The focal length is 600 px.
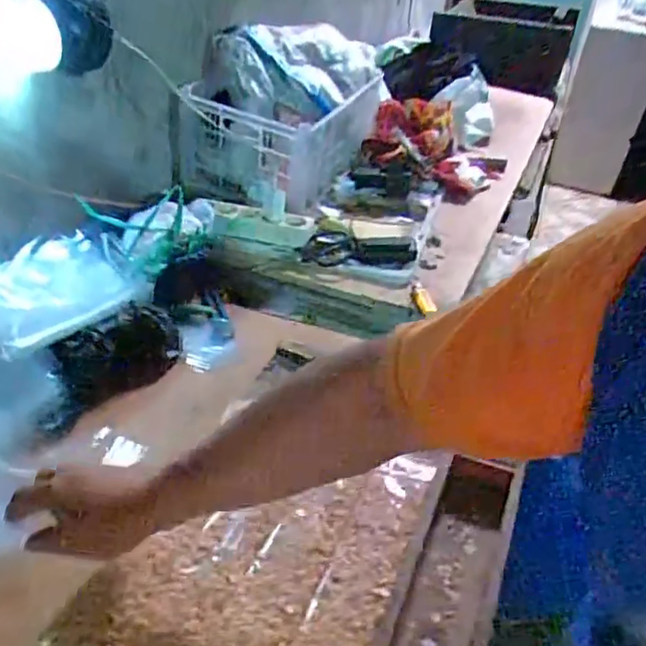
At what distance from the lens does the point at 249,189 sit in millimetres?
1268

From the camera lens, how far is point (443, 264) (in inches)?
43.20

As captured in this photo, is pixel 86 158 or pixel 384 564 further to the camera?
pixel 86 158

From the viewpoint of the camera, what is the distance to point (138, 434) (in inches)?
31.40

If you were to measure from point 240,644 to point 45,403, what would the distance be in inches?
16.59

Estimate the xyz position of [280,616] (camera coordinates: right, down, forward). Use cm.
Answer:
(-3.6, 24.9, 51.3)

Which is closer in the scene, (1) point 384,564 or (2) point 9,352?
(1) point 384,564

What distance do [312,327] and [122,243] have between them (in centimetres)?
32.7

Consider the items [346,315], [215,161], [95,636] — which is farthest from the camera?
[215,161]

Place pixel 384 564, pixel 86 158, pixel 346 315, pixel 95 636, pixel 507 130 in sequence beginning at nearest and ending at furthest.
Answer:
pixel 95 636, pixel 384 564, pixel 346 315, pixel 86 158, pixel 507 130

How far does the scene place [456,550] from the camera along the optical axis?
2.008 feet

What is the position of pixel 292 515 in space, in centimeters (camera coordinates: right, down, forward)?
(-3.0, 18.8, 58.8)

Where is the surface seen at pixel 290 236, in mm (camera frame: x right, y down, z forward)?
(-58, -154, 1080)

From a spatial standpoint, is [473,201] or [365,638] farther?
[473,201]

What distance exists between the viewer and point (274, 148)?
3.667ft

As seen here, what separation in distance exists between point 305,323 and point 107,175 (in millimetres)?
519

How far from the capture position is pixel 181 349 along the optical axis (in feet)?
2.884

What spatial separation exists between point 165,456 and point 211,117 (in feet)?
2.119

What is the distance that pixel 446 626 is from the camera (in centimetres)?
54.8

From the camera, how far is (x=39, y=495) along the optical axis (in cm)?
49.8

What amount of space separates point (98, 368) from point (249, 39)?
71.9 cm

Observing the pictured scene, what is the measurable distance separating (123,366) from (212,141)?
0.544m

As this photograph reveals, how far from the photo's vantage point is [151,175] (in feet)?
3.997
